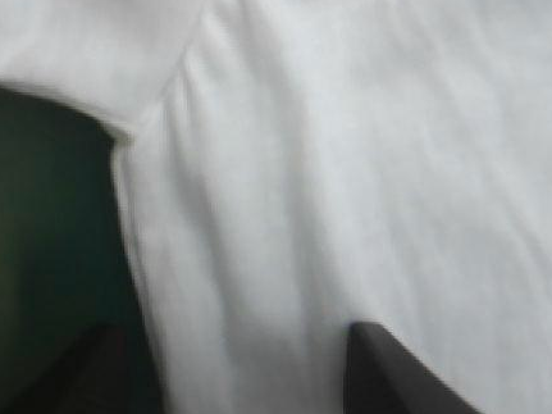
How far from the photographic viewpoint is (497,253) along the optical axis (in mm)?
133

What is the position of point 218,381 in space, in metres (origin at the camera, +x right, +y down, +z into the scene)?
(-0.012, 0.035, 0.129)

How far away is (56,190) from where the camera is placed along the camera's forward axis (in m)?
0.12

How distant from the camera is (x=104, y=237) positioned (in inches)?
4.83

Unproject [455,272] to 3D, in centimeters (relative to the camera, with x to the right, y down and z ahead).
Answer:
(3.7, 1.3, 13.3)

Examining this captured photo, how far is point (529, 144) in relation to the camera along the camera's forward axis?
0.429 feet

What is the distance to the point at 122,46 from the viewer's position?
116 mm

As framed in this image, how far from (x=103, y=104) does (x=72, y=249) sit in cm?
3.0

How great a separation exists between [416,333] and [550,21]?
6.8cm

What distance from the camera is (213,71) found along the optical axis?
118 mm

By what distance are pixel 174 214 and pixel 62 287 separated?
0.091 feet

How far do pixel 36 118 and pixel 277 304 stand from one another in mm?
58

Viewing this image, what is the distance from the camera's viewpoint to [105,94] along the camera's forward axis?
11.5 centimetres

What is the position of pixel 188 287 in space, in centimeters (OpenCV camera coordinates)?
(-1.7, 1.6, 12.3)

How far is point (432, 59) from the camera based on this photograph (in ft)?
0.42

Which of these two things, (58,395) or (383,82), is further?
(383,82)

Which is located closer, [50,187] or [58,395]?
[58,395]

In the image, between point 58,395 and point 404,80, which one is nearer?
point 58,395

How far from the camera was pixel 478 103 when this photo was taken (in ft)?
0.42

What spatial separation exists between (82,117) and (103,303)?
0.04m

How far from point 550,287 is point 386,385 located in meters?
0.06
